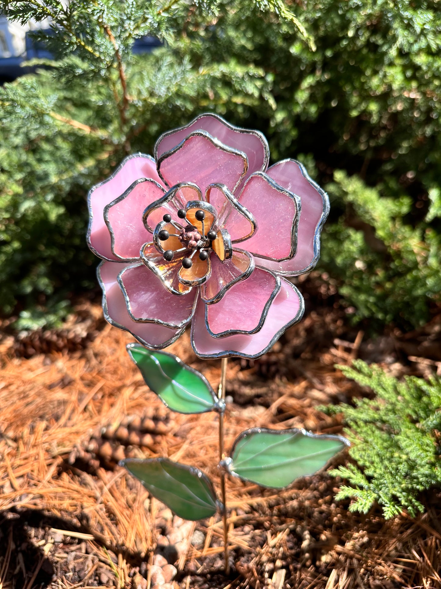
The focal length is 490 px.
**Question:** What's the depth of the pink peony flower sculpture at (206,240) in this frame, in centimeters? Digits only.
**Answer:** 29.4

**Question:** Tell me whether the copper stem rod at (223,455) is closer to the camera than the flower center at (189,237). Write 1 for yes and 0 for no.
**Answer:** 0

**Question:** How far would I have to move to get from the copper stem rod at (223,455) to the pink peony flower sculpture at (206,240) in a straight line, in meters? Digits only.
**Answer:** 0.149

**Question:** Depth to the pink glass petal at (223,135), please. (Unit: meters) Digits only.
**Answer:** 0.315

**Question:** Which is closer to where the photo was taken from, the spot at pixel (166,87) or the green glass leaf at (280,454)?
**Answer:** green glass leaf at (280,454)

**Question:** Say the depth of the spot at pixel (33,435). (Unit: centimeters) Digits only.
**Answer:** 42.1

